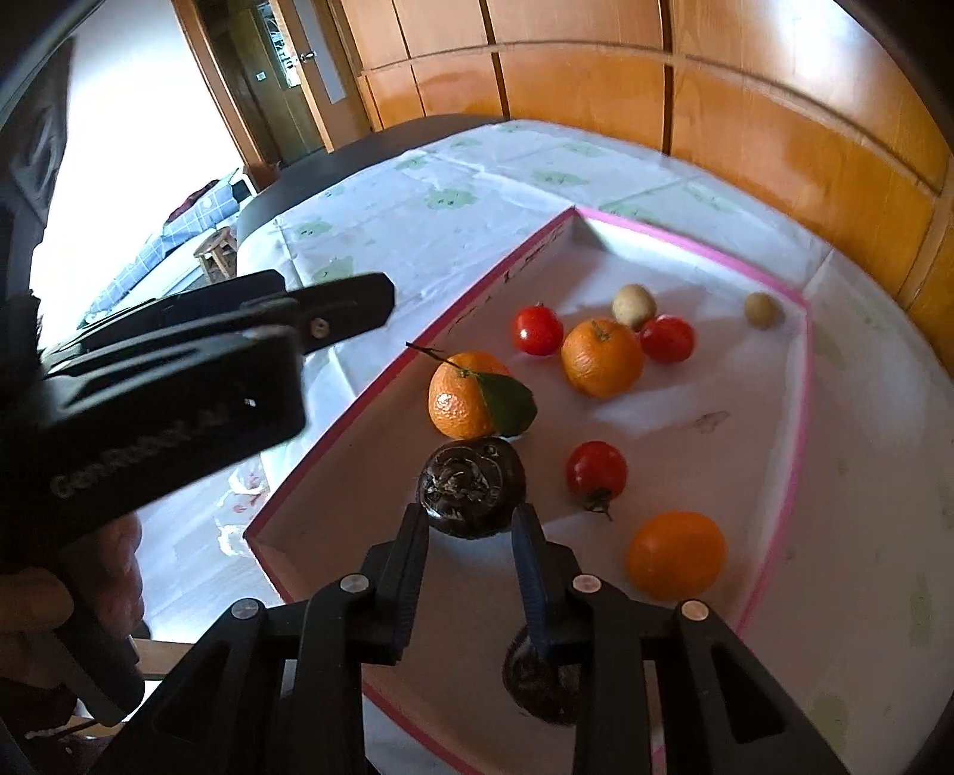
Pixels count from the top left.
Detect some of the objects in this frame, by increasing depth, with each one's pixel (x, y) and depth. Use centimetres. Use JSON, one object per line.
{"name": "red cherry tomato", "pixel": [596, 472], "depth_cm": 13.6}
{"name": "white tray", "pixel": [719, 433], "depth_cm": 15.4}
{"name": "red cherry tomato", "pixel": [665, 338], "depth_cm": 16.6}
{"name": "small beige round fruit", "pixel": [761, 310], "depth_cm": 17.0}
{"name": "small beige round fruit", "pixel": [633, 305], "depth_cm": 18.0}
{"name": "red cherry tomato", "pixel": [537, 330], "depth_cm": 18.2}
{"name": "blue plaid bedding", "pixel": [219, 203], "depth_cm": 133.5}
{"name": "wooden stool", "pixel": [218, 251], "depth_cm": 136.6}

